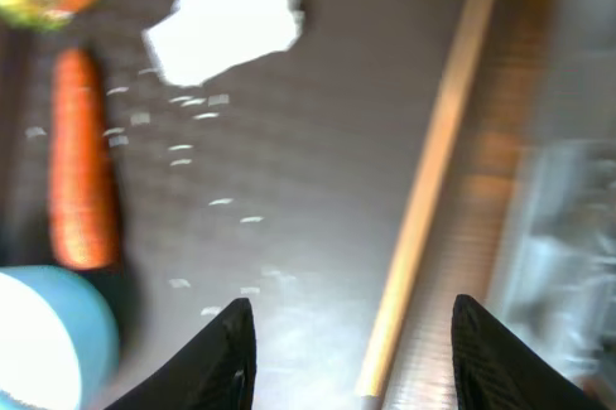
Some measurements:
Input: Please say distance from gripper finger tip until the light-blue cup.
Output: 25.5 cm.
